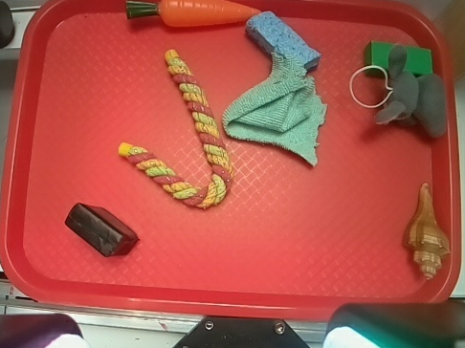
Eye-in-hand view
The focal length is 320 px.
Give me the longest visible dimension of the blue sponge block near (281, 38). about 8.1 cm
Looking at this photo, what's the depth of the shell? about 27.9 cm
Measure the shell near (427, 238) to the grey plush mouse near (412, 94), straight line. about 13.8 cm
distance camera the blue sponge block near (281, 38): about 31.3 cm
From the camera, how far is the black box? about 28.1 cm
